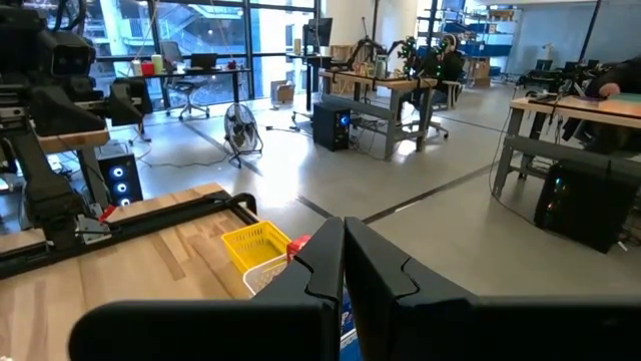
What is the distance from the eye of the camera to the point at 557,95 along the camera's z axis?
2.51 meters

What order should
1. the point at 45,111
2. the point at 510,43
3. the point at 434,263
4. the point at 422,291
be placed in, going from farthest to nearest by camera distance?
the point at 510,43
the point at 434,263
the point at 45,111
the point at 422,291

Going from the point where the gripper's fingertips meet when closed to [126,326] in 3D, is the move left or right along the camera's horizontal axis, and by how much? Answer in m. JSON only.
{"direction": "left", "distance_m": 0.031}

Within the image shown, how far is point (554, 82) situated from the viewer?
8.504ft

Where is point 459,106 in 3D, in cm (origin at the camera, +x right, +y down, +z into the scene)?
(242.4, -122.6, 560.4)

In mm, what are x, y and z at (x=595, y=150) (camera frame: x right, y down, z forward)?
(2130, -206, 2479)

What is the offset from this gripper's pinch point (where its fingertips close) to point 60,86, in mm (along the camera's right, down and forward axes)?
(-333, -132, 293)

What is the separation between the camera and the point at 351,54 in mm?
4151

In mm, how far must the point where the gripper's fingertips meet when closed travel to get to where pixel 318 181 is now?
3025

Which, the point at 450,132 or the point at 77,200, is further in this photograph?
the point at 450,132

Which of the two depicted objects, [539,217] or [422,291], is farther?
[539,217]

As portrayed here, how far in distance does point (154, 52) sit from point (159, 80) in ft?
1.31

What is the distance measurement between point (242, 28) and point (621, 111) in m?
4.61

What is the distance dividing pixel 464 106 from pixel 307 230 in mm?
4413

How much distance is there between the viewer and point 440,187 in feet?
10.03

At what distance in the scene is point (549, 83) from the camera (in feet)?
8.59

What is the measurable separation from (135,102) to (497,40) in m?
5.93

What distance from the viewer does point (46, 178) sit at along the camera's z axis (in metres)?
0.62

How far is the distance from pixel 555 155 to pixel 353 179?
162.7 centimetres

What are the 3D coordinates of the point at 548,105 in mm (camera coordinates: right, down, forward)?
(1684, -528, 2366)

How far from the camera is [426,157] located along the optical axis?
147.07 inches

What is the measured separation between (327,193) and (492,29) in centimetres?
423.0

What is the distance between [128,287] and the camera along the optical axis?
0.61 meters

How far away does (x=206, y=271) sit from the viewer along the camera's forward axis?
0.66 metres

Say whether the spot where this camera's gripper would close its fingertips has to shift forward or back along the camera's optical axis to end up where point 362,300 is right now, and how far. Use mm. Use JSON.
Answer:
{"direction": "back", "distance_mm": 27}

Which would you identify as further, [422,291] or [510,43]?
[510,43]

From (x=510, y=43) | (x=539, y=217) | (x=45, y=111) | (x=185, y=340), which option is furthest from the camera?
(x=510, y=43)
